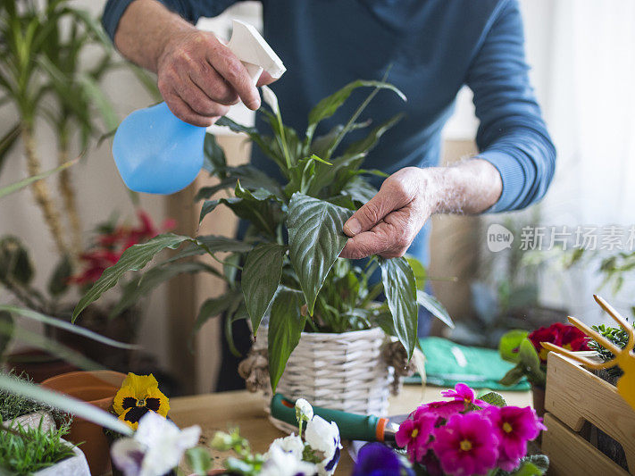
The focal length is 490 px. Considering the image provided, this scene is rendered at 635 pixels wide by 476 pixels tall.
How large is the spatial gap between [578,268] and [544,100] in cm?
90

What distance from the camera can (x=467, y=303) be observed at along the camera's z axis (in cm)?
213

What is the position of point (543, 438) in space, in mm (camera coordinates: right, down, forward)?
(280, 248, 601)

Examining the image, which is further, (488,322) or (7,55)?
(488,322)

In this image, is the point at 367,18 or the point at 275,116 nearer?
the point at 275,116

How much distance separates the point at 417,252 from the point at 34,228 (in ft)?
4.68

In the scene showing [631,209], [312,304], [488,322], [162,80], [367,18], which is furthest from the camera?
[488,322]

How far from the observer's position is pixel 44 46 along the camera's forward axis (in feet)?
5.10

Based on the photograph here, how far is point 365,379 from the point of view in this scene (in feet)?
2.18

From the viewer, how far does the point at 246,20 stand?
1816mm

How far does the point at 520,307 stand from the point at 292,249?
5.23ft

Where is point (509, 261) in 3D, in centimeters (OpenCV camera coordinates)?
(80, 10, 202)

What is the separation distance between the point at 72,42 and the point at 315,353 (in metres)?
1.47

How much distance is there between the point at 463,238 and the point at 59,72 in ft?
5.20

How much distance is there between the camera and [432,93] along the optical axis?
0.98 meters

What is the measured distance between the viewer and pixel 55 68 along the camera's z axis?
1582mm

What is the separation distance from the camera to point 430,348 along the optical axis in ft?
3.24

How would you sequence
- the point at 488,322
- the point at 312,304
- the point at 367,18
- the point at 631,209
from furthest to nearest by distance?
the point at 488,322, the point at 631,209, the point at 367,18, the point at 312,304

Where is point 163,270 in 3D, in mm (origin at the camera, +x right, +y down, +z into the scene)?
(-209, 44, 673)

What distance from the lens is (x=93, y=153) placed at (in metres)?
1.83

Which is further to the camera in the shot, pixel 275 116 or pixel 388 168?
pixel 388 168

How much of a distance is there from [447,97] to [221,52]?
55cm

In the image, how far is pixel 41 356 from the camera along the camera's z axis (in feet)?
4.28
